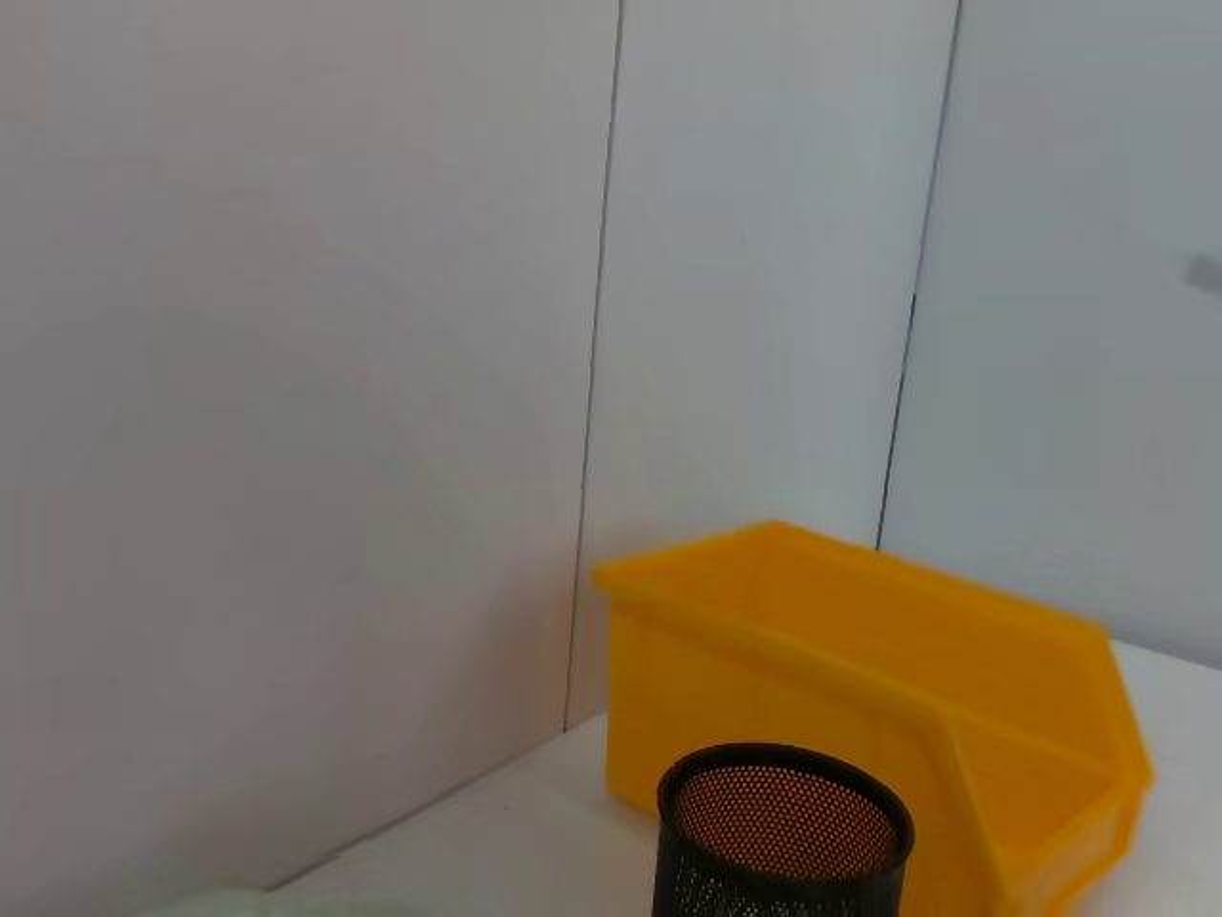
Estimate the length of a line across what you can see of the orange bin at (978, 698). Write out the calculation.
True size ≈ 23.8 cm
Edges: (611, 642), (1137, 815)
Size in pixels = sqrt((1137 - 611)^2 + (815 - 642)^2) = 554 px
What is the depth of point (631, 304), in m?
0.603
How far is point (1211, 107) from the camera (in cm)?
76.7
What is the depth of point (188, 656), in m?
0.428
